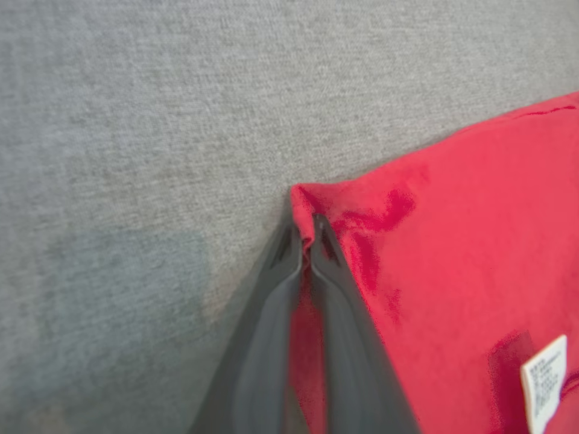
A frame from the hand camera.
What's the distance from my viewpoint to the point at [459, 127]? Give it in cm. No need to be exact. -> 12 centimetres.
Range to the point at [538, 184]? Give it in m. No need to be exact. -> 0.13 metres.
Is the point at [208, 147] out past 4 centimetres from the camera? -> Yes.
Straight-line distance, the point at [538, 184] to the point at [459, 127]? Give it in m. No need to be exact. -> 0.05 metres.
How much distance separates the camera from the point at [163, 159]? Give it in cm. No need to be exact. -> 8 centimetres.
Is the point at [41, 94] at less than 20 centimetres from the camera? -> Yes.
